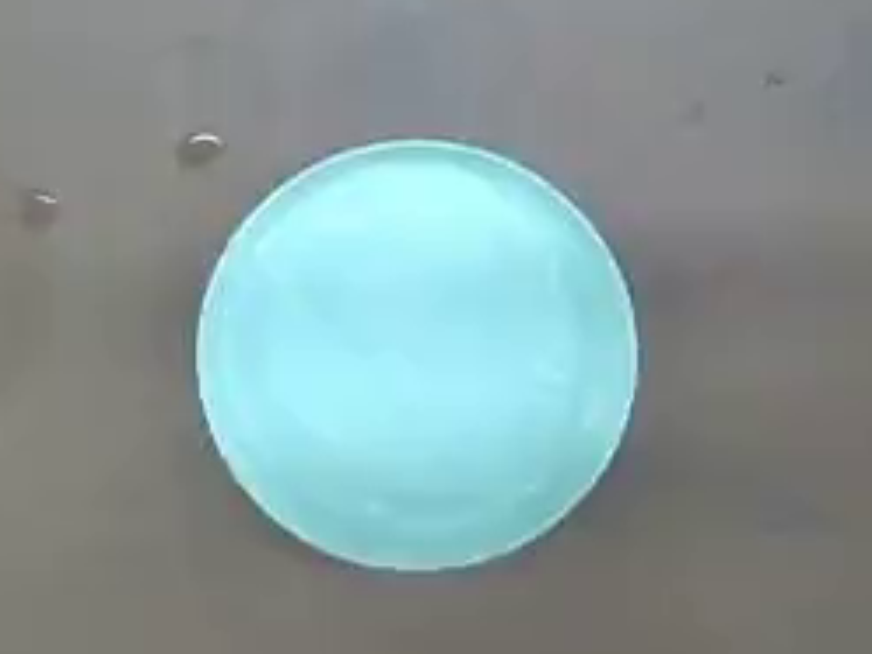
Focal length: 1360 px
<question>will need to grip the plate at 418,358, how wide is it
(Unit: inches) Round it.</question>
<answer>It measures about 7 in.</answer>
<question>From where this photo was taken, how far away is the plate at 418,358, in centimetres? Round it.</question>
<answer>I'd estimate 58 cm.</answer>
